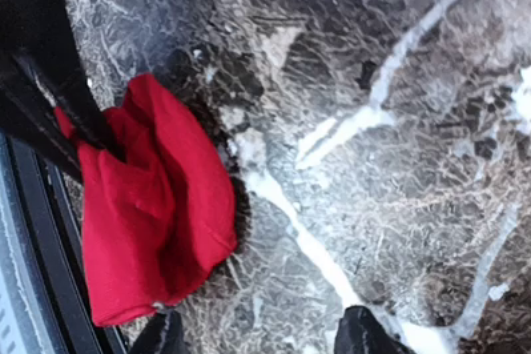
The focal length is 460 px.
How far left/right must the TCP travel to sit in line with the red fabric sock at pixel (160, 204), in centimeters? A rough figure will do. 3 cm to the left.
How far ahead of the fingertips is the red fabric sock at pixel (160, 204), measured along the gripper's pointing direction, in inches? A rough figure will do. About 3 in.
